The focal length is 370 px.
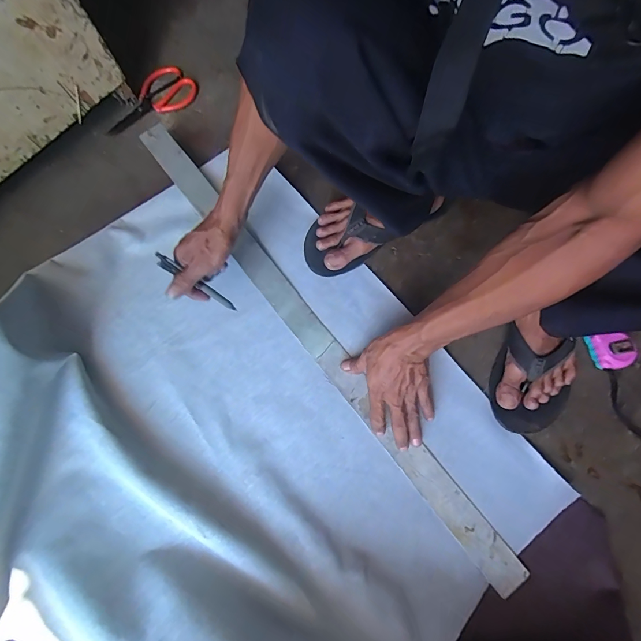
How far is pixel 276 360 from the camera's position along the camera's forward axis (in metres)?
0.585

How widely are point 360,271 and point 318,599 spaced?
1.522 feet

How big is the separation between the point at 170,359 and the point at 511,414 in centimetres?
53.0

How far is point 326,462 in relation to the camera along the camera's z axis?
21.23 inches

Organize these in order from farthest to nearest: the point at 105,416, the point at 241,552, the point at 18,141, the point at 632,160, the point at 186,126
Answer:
the point at 186,126 → the point at 18,141 → the point at 105,416 → the point at 241,552 → the point at 632,160

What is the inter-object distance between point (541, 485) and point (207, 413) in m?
0.492

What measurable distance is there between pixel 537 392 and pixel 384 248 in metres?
0.325

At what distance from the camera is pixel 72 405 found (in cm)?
55.0

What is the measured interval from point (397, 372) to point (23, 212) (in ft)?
2.276

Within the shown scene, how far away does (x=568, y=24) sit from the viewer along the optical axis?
8.16 inches

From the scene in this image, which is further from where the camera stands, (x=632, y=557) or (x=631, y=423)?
(x=631, y=423)

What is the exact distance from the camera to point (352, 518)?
51.1 centimetres

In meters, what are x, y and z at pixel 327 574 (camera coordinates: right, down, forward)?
(0.009, 0.327, 0.472)

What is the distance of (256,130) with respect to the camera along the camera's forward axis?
45.1cm

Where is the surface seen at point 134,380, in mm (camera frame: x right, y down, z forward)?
(-288, 94, 570)

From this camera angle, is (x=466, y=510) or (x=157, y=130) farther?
(x=157, y=130)

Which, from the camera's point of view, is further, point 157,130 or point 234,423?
point 157,130

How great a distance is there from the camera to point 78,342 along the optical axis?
1.822ft

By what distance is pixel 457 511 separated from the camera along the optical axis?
1.685ft

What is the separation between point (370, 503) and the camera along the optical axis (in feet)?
1.704

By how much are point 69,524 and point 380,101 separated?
63.7 cm

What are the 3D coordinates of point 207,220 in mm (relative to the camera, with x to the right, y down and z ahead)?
(-150, -133, 489)

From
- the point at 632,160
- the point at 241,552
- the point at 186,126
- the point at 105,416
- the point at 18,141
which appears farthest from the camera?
the point at 186,126
